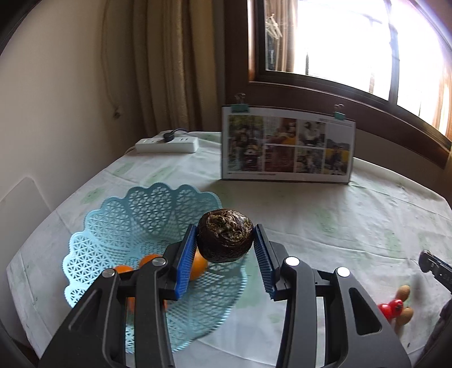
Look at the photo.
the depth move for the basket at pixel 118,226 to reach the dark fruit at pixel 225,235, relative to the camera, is closer
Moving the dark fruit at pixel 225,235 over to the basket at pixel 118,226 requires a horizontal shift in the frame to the left.
